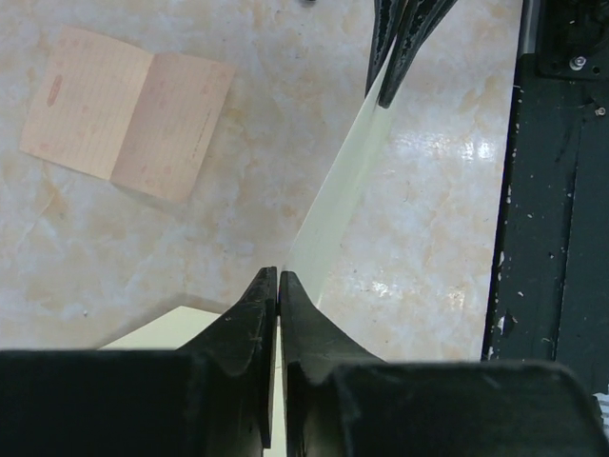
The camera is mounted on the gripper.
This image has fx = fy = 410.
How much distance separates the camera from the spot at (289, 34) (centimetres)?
It's 42.3 centimetres away.
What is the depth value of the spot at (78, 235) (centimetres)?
Its depth is about 40.4 centimetres.
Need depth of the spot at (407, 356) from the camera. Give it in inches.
About 16.3 inches from the camera.
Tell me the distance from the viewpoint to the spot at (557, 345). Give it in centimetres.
I'd estimate 41.3 centimetres.
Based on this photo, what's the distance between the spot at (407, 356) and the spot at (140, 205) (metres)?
Around 0.308 metres, point to point.
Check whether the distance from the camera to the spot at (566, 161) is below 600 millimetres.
yes
